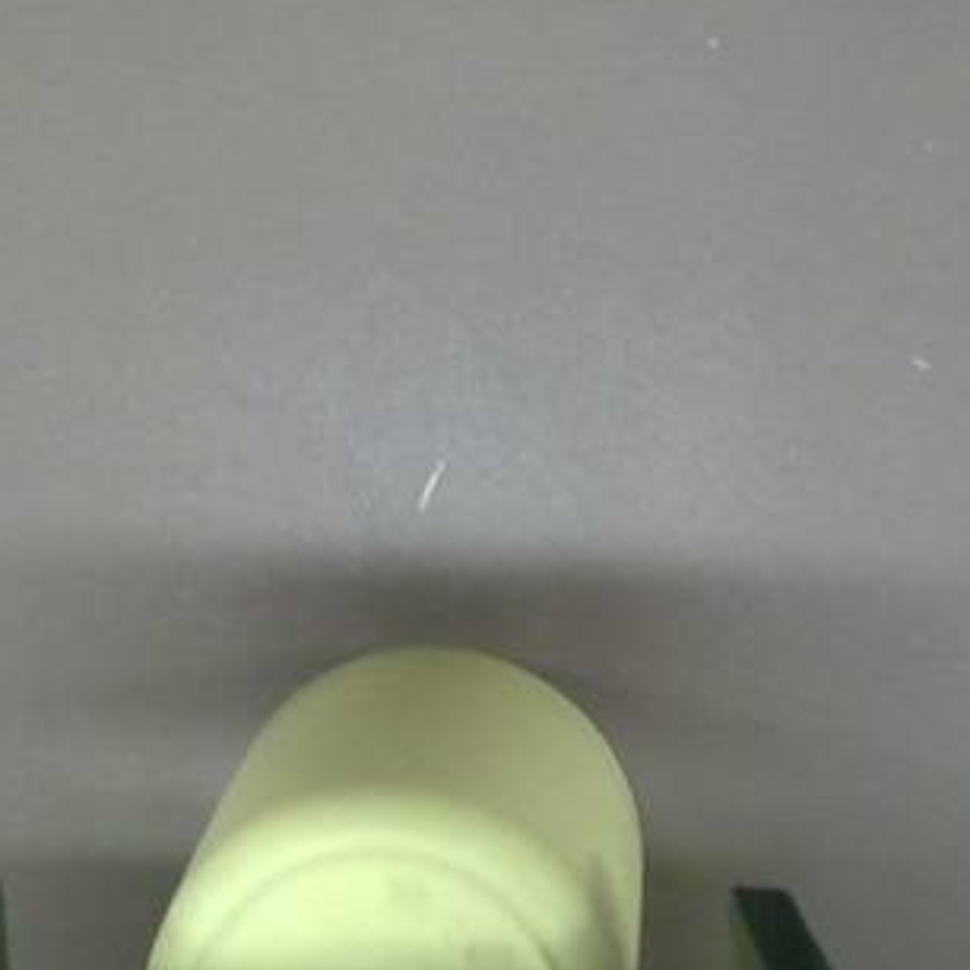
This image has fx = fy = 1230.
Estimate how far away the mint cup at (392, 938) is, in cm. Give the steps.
Real size ≈ 5.7 cm
Edge pixels: (160, 938), (635, 938)
Size in pixels = 635 - 160 = 475 px
Distance from the camera = focal length * real size / size in pixels = 1230 * 5.7 / 475 = 14.8 cm
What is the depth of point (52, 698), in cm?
22.3
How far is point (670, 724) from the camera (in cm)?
21.8
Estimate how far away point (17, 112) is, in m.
0.229
